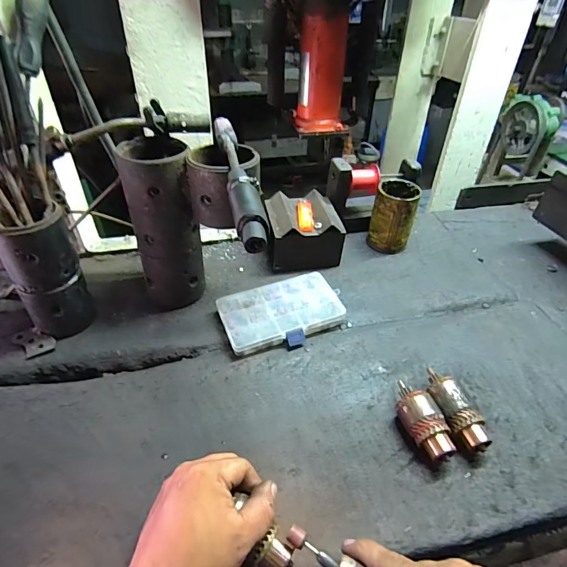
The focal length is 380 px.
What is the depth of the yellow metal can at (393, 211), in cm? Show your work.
Edge pixels: (402, 178), (382, 253)
True size parallel to the image plane ≈ 14.3 cm
Size in the image = √((402 − 382)² + (253 − 178)²) = 78 px
Depth = focal length × true size / size in the image = 380 × 14.3 / 78 = 69.7 cm
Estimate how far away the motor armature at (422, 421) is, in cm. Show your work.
Edge pixels: (397, 381), (446, 459)
True size parallel to the image plane ≈ 10.5 cm
Size in the image = √((446 − 397)² + (459 − 381)²) = 92 px
Depth = focal length × true size / size in the image = 380 × 10.5 / 92 = 43.4 cm
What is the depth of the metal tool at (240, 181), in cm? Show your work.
Edge pixels: (224, 117), (257, 253)
True size parallel to the image plane ≈ 15.2 cm
Size in the image = √((257 − 224)² + (253 − 117)²) = 140 px
Depth = focal length × true size / size in the image = 380 × 15.2 / 140 = 41.3 cm
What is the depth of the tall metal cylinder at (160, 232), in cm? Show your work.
Edge pixels: (148, 136), (174, 310)
True size parallel to the image plane ≈ 25.1 cm
Size in the image = √((174 − 148)² + (310 − 136)²) = 176 px
Depth = focal length × true size / size in the image = 380 × 25.1 / 176 = 54.2 cm
